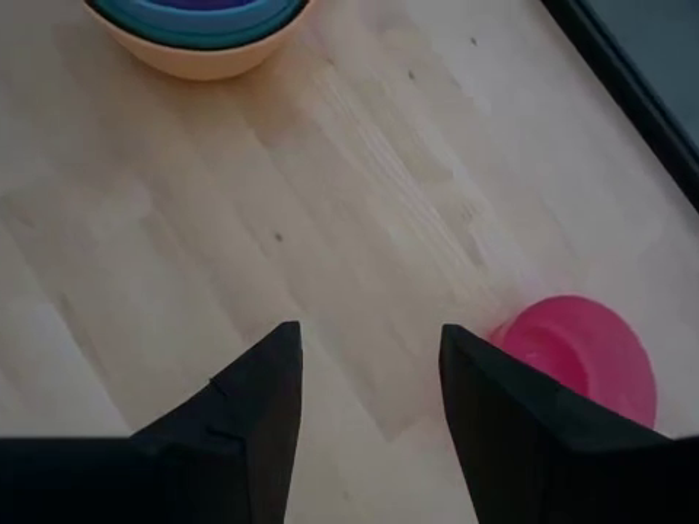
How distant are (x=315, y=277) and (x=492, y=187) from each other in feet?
0.545

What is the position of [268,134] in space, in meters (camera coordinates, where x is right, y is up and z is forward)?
(-0.061, 0.096, 0.352)

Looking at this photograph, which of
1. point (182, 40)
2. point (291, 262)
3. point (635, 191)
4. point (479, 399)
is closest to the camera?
point (479, 399)

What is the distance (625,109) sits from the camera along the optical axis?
0.439m

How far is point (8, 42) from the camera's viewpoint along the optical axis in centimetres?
31.8

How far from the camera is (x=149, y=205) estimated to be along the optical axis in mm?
319

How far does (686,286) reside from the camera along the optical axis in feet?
1.366

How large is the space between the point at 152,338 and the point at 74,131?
0.510 ft

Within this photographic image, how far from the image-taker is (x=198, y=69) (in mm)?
309

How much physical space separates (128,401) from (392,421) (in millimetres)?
176

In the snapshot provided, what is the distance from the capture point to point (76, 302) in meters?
0.295

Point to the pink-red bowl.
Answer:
(574,357)

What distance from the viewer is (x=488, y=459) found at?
0.079 metres

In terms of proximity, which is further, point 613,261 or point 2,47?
point 613,261

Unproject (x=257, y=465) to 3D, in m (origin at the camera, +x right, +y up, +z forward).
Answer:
(-0.013, -0.028, 0.065)

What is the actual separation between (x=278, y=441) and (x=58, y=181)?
0.307 meters

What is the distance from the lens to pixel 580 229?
40.3cm
